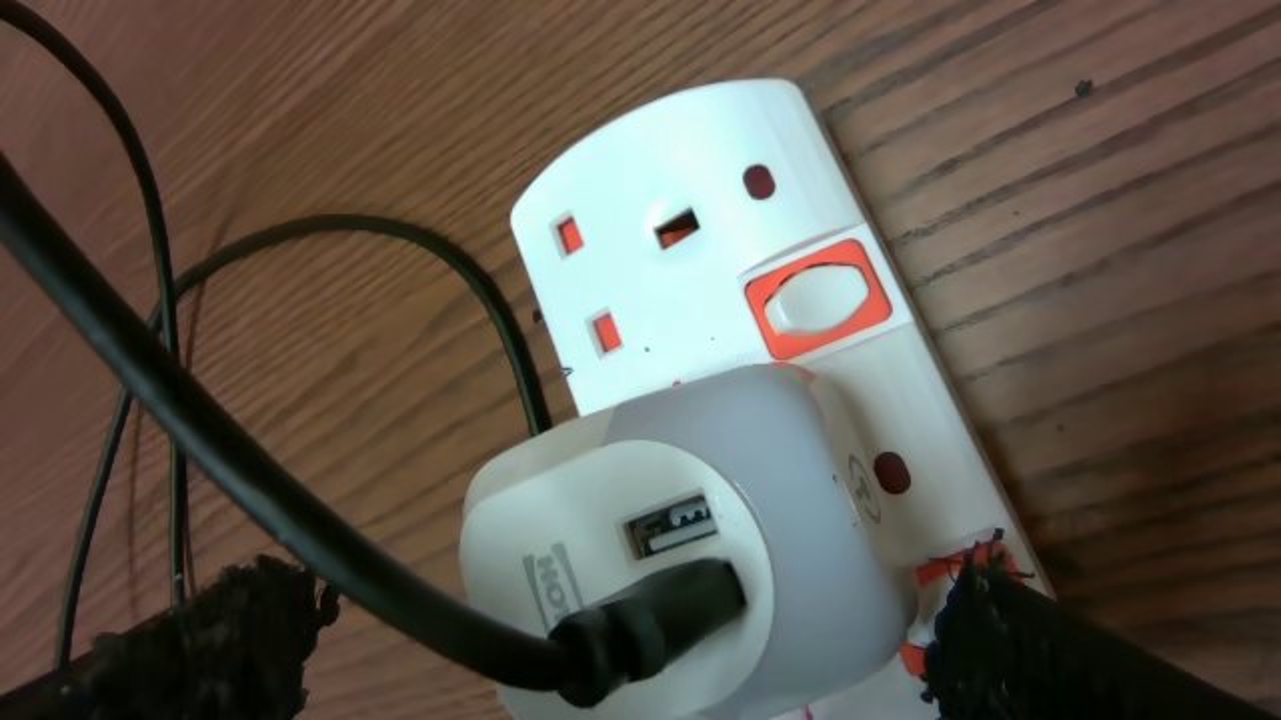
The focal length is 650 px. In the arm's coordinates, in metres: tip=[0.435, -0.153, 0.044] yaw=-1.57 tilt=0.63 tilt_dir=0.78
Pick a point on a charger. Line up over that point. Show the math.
Charger: at (223, 451)
Spot straight below the gripper: (633, 595)
Offset right in the picture ≈ -0.014 m
Offset up in the picture ≈ 0.026 m
Picture right, in the arm's axes = (cos(yaw), sin(yaw)) = (cos(-1.57), sin(-1.57)) = (0.001, -1.000)
Picture up, in the arm's axes = (-sin(yaw), cos(yaw)) = (1.000, 0.001)
Move = offset right * picture right + offset up * picture up = -0.014 * (0.001, -1.000) + 0.026 * (1.000, 0.001) = (0.026, 0.014) m
New position = tip + move = (0.435, -0.153) + (0.026, 0.014) = (0.461, -0.139) m
Distance to move = sqrt(0.026^2 + 0.014^2) = 0.030 m
Lined up to begin with (within 0.02 m)? 0.030 >= 0.02, so no
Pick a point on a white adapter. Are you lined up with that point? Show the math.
White adapter: at (661, 491)
Spot straight below the gripper: (633, 595)
Offset right in the picture ≈ 0.007 m
Offset up in the picture ≈ 0.017 m
Picture right, in the arm's axes = (cos(yaw), sin(yaw)) = (cos(-1.57), sin(-1.57)) = (0.001, -1.000)
Picture up, in the arm's axes = (-sin(yaw), cos(yaw)) = (1.000, 0.001)
Move = offset right * picture right + offset up * picture up = 0.007 * (0.001, -1.000) + 0.017 * (1.000, 0.001) = (0.017, -0.007) m
New position = tip + move = (0.435, -0.153) + (0.017, -0.007) = (0.452, -0.160) m
Distance to move = sqrt(0.017^2 + (-0.007)^2) = 0.018 m
Lined up (within 0.02 m)? 0.018 < 0.02, so yes
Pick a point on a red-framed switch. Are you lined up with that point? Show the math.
Red-framed switch: at (819, 301)
Spot straight below the gripper: (633, 595)
Offset right in the picture ≈ 0.020 m
Offset up in the picture ≈ 0.044 m
Picture right, in the arm's axes = (cos(yaw), sin(yaw)) = (cos(-1.57), sin(-1.57)) = (0.001, -1.000)
Picture up, in the arm's axes = (-sin(yaw), cos(yaw)) = (1.000, 0.001)
Move = offset right * picture right + offset up * picture up = 0.020 * (0.001, -1.000) + 0.044 * (1.000, 0.001) = (0.044, -0.020) m
New position = tip + move = (0.435, -0.153) + (0.044, -0.020) = (0.479, -0.173) m
Distance to move = sqrt(0.044^2 + (-0.020)^2) = 0.048 m
Lined up (within 0.02 m)? 0.048 >= 0.02, so no
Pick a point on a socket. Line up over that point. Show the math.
Socket: at (661, 201)
Spot straight below the gripper: (633, 595)
Offset right in the picture ≈ -0.009 m (measured in the arm's xy plane; from this camera angle, the point appears right of the landing spot)
Offset up in the picture ≈ 0.064 m
Picture right, in the arm's axes = (cos(yaw), sin(yaw)) = (cos(-1.57), sin(-1.57)) = (0.001, -1.000)
Picture up, in the arm's axes = (-sin(yaw), cos(yaw)) = (1.000, 0.001)
Move = offset right * picture right + offset up * picture up = -0.009 * (0.001, -1.000) + 0.064 * (1.000, 0.001) = (0.064, 0.009) m
New position = tip + move = (0.435, -0.153) + (0.064, 0.009) = (0.499, -0.144) m
Distance to move = sqrt(0.064^2 + 0.009^2) = 0.065 m
Lined up to begin with (within 0.02 m)? 0.065 >= 0.02, so no
